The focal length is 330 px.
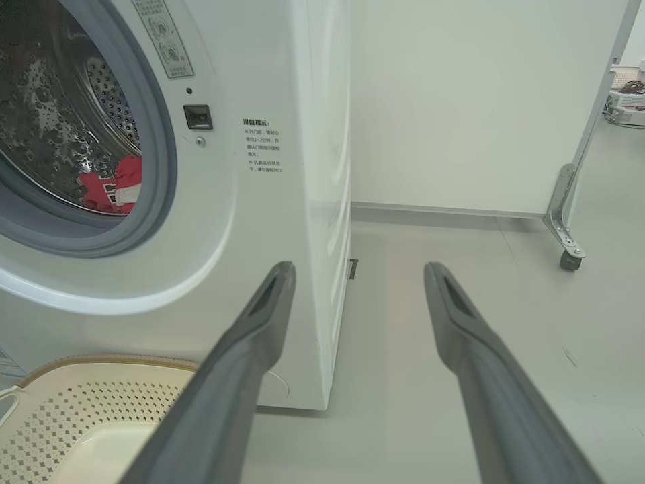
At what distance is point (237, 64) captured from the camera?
0.778ft

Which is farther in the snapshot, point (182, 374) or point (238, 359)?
point (182, 374)

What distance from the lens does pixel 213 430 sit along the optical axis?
0.186 ft

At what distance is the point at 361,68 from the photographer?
2.437 ft

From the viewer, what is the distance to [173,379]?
0.455 meters

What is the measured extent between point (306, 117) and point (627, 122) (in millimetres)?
2573

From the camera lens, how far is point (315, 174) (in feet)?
1.014

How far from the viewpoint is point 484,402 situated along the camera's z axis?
6.2 centimetres

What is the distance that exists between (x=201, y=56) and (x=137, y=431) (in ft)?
1.708

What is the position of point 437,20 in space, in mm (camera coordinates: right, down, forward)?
(237, -458, 657)

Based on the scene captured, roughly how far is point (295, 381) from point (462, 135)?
679 mm

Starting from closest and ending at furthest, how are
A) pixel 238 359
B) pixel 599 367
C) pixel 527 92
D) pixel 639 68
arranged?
pixel 238 359 → pixel 599 367 → pixel 527 92 → pixel 639 68

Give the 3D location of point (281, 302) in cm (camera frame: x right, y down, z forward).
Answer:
(-1.1, 1.6, 8.9)

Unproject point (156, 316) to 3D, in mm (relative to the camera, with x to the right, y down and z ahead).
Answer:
(-199, 90, 409)

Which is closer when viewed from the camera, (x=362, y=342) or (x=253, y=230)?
(x=253, y=230)

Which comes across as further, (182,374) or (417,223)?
(417,223)

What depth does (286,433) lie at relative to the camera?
494 mm

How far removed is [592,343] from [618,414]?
0.151m

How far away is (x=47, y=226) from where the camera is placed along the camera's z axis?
398mm

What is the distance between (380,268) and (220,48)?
65.0 cm

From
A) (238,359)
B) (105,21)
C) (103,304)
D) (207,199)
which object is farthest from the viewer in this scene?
(103,304)

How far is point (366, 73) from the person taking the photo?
74.8 centimetres

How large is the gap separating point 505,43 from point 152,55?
705mm
